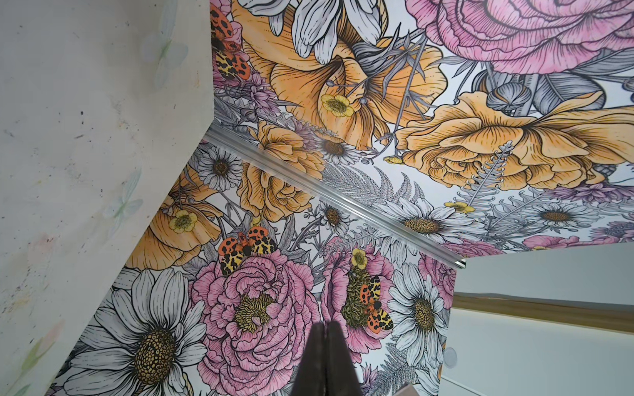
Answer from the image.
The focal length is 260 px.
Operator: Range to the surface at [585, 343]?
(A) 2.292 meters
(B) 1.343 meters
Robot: B
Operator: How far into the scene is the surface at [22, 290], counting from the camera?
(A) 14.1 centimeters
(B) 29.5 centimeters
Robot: B
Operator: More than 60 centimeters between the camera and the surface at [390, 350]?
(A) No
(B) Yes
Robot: B
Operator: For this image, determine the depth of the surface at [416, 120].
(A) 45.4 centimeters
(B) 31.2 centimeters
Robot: A
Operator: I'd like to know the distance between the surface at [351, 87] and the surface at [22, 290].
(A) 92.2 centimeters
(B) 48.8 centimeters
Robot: B
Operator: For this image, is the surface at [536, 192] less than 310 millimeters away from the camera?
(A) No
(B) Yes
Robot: A
